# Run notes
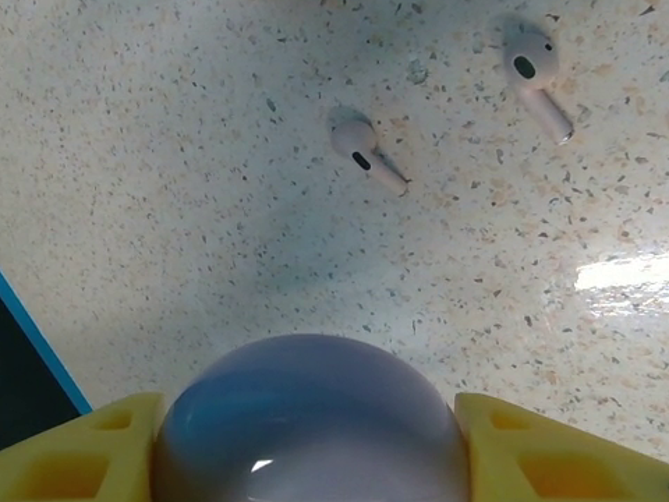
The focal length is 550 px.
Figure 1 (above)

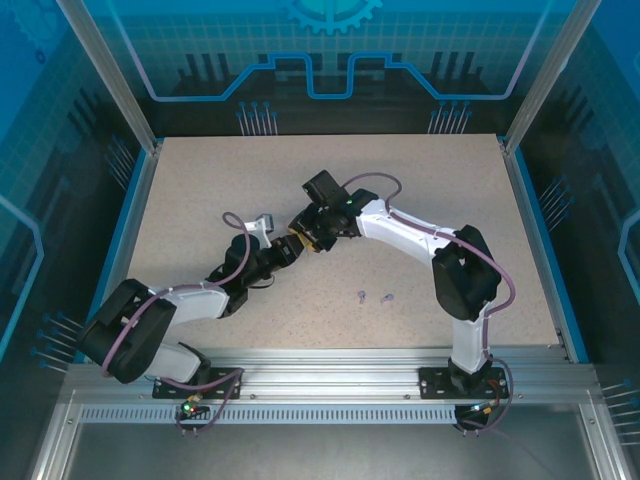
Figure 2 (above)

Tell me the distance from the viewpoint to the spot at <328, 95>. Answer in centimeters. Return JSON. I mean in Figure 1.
{"value_cm": 19.5}

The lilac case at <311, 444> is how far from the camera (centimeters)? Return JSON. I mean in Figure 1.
{"value_cm": 7.6}

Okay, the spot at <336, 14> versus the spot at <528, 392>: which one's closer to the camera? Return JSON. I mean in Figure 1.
{"value": "spot at <336, 14>"}

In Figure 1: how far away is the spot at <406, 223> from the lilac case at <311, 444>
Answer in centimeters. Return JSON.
{"value_cm": 13.8}

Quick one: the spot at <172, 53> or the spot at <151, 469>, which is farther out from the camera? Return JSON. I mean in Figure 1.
{"value": "spot at <172, 53>"}

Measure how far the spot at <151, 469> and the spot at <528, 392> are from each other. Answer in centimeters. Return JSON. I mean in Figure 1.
{"value_cm": 17.1}

